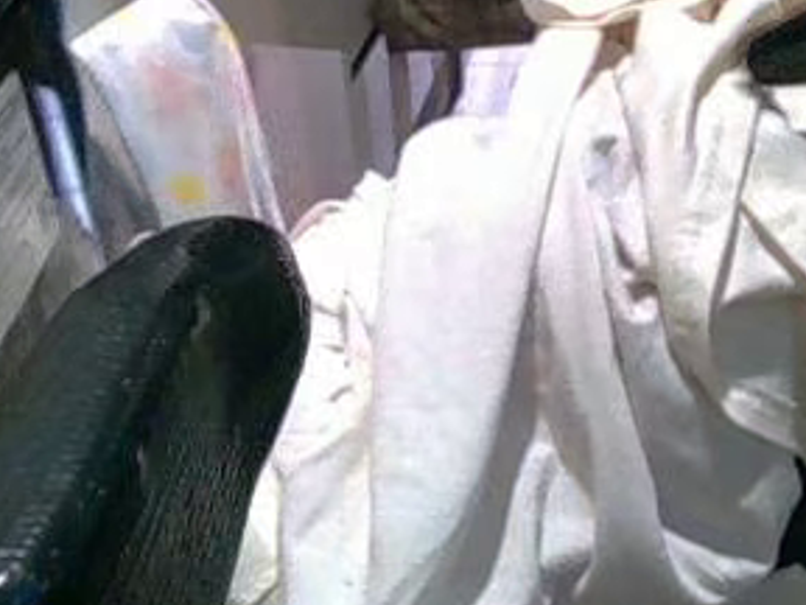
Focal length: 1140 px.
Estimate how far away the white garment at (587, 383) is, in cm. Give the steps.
Real size ≈ 19.3 cm
Edges: (404, 156), (752, 587)
Size in pixels = √((752 - 404)² + (587 - 156)²) = 554 px
Depth = focal length · real size / size in pixels = 1140 · 19.3 / 554 = 39.7 cm
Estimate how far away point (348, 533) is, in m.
0.357
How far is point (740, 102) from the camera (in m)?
0.369
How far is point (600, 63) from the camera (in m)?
0.415
